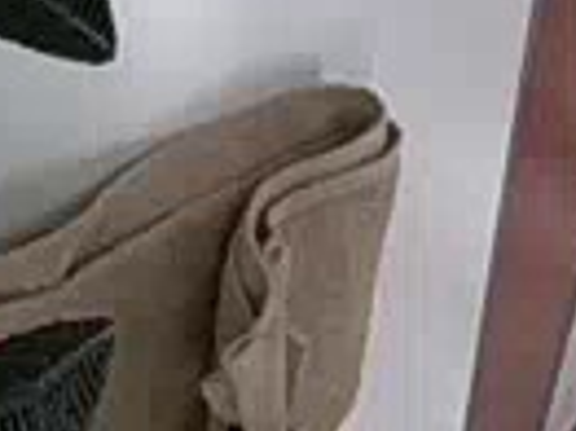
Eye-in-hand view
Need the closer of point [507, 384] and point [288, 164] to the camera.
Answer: Point [288, 164].
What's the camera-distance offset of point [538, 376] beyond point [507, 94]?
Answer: About 382.7 centimetres.
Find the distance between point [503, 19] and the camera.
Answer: About 55.4 centimetres.
